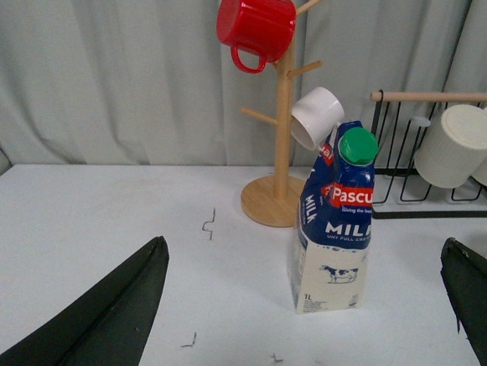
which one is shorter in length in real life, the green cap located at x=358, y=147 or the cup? the green cap
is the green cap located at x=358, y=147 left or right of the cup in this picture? right
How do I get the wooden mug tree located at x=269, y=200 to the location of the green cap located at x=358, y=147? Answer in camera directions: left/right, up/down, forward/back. 7 centimeters to the right; 7 centimeters up; 25 centimeters back
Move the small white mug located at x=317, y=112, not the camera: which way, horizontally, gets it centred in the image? left
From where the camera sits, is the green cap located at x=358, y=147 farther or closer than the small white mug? closer
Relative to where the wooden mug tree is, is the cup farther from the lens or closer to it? closer
